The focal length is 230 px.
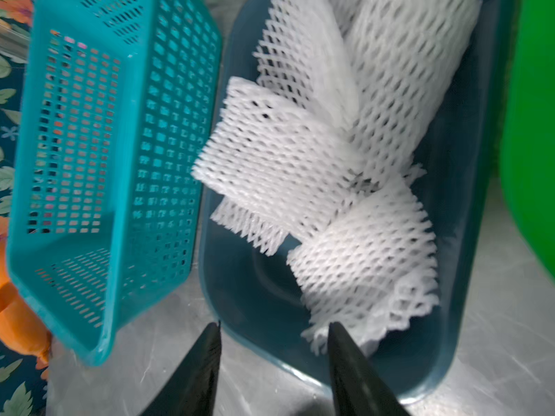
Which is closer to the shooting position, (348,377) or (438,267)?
(348,377)

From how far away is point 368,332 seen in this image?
0.14 m

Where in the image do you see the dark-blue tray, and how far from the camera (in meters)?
(248,288), 0.210 meters

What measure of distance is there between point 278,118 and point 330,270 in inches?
4.12

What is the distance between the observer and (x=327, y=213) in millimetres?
162

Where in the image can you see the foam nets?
(338, 162)

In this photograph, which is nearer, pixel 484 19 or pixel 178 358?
pixel 484 19

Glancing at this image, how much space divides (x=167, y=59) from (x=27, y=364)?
72.0 cm

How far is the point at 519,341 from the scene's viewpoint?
151 mm

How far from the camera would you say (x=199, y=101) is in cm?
24.7

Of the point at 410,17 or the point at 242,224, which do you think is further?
the point at 242,224

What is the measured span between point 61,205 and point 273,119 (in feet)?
1.20

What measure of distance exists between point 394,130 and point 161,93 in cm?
18.5

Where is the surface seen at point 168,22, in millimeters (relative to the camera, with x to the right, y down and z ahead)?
(-91, -144, 186)

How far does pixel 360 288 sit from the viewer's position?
158 mm

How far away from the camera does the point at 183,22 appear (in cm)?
20.5

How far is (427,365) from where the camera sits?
0.379 feet

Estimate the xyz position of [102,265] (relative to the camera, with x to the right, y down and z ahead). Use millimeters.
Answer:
(-236, 72, 304)

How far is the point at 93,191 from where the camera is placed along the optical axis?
35.4 centimetres
